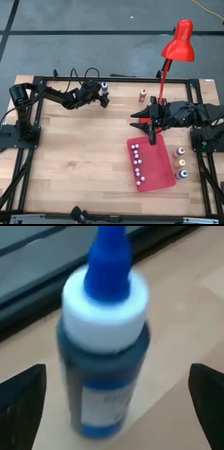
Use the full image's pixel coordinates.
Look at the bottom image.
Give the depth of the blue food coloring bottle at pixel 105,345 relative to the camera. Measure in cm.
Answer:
8.3 centimeters
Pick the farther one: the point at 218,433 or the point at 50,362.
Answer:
the point at 50,362
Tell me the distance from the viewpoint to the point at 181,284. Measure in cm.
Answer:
23.1 centimeters
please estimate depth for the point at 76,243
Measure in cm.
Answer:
158.9 centimeters
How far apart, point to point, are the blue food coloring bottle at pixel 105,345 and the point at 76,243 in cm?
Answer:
162.5 centimeters
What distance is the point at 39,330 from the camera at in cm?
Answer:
18.9 centimeters
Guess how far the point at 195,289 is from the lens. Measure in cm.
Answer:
22.7 centimeters
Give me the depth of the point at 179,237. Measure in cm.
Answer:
27.2 centimeters
